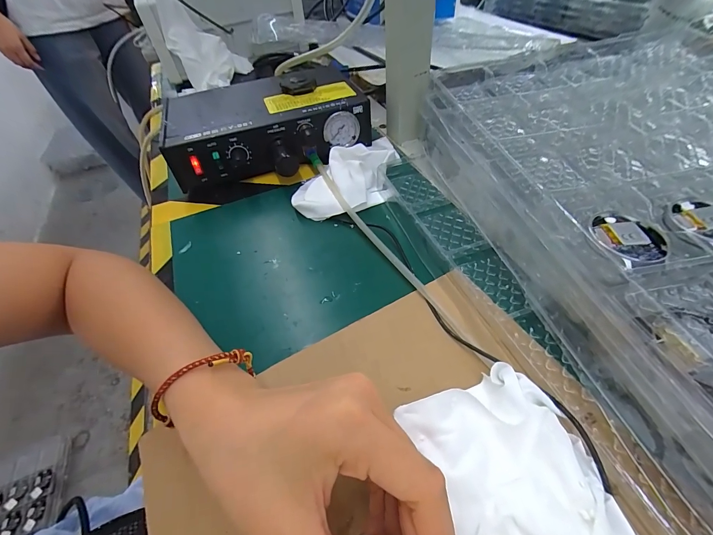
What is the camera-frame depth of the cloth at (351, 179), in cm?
35.9
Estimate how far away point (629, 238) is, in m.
0.20
